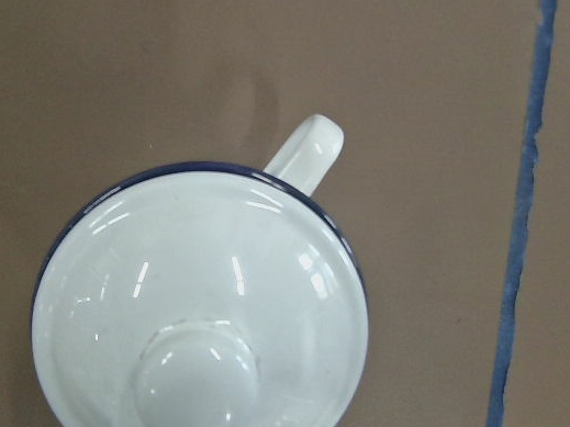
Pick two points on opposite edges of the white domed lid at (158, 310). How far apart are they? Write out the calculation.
Actual size ≈ 10.2 cm
Edges: (31, 328), (361, 282)
Size in the image = √((361 - 31)² + (328 - 282)²) = 333 px
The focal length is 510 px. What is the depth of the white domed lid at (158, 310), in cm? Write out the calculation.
Depth = focal length · actual size / size in the image = 510 · 10.2 / 333 = 15.6 cm
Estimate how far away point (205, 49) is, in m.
0.246
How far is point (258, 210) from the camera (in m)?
0.154
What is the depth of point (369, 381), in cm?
27.8
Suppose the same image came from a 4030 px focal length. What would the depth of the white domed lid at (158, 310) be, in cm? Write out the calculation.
Depth = focal length · actual size / size in the image = 4030 · 10.2 / 333 = 123.4 cm
